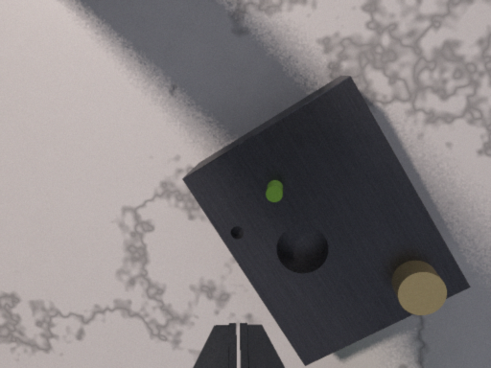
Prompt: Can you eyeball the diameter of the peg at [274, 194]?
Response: 8 millimetres.

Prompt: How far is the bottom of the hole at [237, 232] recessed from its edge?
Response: 6 millimetres.

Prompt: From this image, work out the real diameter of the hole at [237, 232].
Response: 7 millimetres.

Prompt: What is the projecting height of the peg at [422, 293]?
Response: 14 millimetres.

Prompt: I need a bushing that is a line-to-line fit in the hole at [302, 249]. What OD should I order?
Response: 27 millimetres.

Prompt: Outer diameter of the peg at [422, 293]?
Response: 23 millimetres.

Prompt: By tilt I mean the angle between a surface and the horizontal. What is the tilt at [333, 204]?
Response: 0°.

